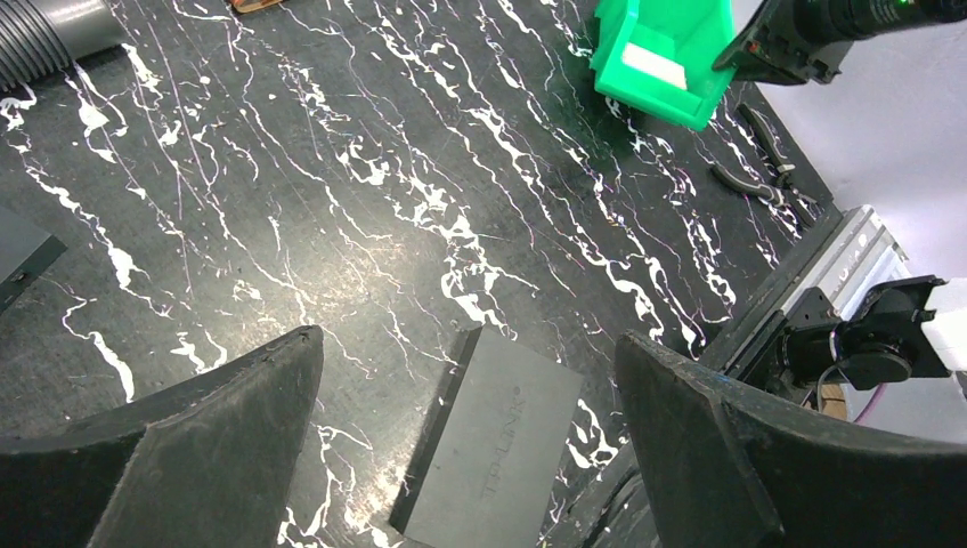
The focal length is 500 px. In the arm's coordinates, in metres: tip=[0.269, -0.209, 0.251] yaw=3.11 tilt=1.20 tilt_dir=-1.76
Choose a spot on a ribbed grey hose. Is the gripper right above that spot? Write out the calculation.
Ribbed grey hose: at (55, 31)
Where the gripper would land: (344, 389)
Offset right in the image: about -0.204 m
Offset up in the image: about 0.213 m
Image right, in the arm's axes = (cos(yaw), sin(yaw)) = (cos(3.11), sin(3.11)) = (-1.000, 0.032)
Image up, in the arm's axes = (-sin(yaw), cos(yaw)) = (-0.032, -1.000)
Move = offset right * image right + offset up * image up = -0.204 * (-1.000, 0.032) + 0.213 * (-0.032, -1.000) = (0.197, -0.220) m
Goal = tip + move = (0.269, -0.209) + (0.197, -0.220) = (0.466, -0.429) m
Length of the move = sqrt(0.197^2 + (-0.220)^2) = 0.295 m
Lined up (within 0.02 m)? 0.295 >= 0.02, so no
